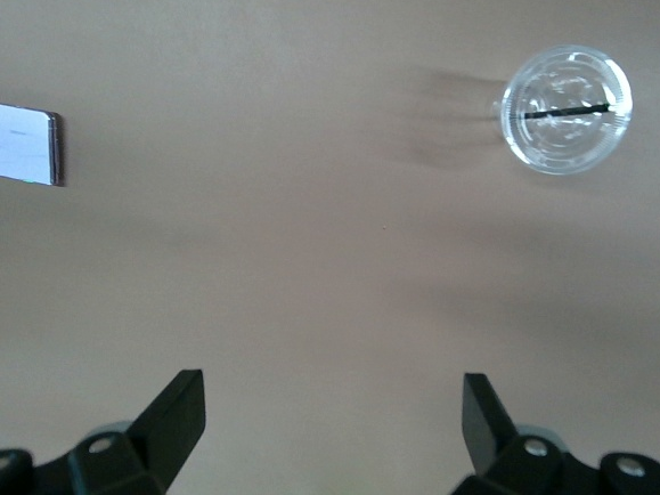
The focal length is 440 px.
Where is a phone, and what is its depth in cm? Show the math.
Position in the image: (31, 159)
Endpoints: (31, 108), (31, 181)
Apparent size = 181 - 108 = 73 px
Actual size ≈ 8.6 cm
Depth = focal length × actual size / apparent size = 440 × 8.6 / 73 = 51.8 cm
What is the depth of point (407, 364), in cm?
56.0
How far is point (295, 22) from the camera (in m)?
0.474
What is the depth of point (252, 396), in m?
0.589
